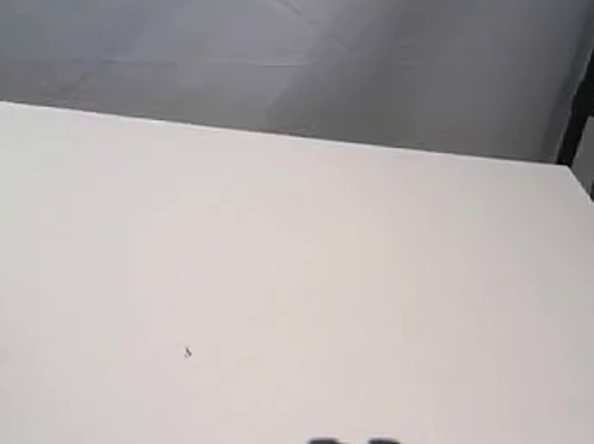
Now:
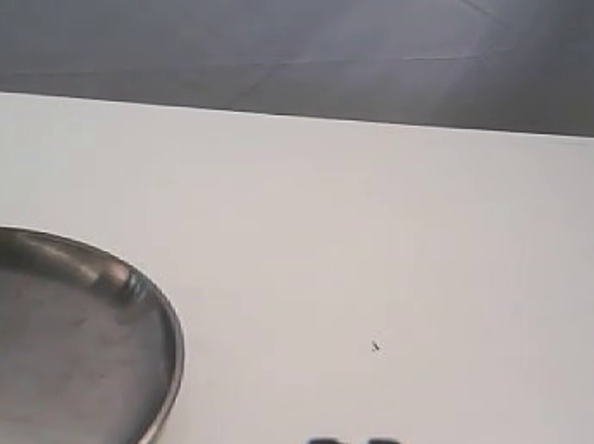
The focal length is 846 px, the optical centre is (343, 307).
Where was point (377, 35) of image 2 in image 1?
[207, 38]
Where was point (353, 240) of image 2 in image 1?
[170, 242]
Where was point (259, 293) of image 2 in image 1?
[66, 296]
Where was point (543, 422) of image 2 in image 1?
[353, 423]
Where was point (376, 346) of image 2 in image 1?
[188, 351]
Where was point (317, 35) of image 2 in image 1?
[144, 34]
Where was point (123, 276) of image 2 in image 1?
out of view
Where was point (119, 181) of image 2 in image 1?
out of view
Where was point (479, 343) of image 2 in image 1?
[294, 346]
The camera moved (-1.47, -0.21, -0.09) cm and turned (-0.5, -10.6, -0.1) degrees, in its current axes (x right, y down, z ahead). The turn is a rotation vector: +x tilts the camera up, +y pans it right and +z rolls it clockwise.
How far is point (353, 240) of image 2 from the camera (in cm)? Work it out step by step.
Same point in image 1: (170, 242)
Lens distortion: small
Corrected for the turn = (170, 242) rotated by (0.5, 10.6, 0.1) degrees = (329, 236)
Shift in x = 329 - 353 = -24 px
Pixels from centre = 329 - 343 = -14 px
Depth = (focal length × move right - pixels from centre × move ahead) / shift = (846 × (-1.47) - (-14) × (-0.09)) / (-24) = (-1243.62 - 1.26) / (-24) = -1244.88 / (-24) = 51.9 cm
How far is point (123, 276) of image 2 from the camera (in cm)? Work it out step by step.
Same point in image 1: out of view, so can't triangulate
Depth by eye ≈ 44.3 cm
